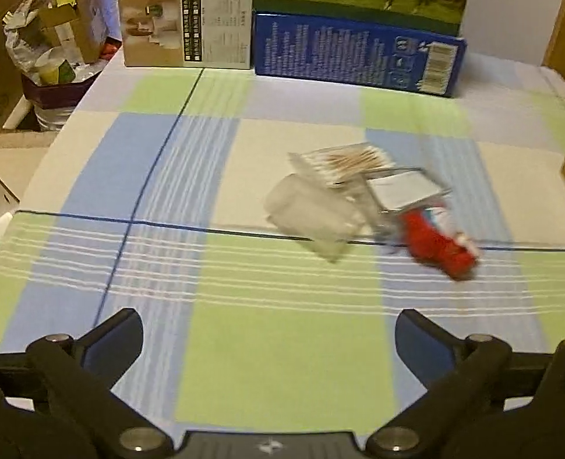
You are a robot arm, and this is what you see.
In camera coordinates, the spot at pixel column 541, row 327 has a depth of 32.2 cm.
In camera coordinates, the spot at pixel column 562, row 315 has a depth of 33.0 cm.
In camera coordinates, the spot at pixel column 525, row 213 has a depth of 41.7 cm.
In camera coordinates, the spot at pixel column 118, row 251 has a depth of 35.3 cm.
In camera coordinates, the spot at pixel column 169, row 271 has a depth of 34.5 cm.
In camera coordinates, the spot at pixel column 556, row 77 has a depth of 67.3 cm.
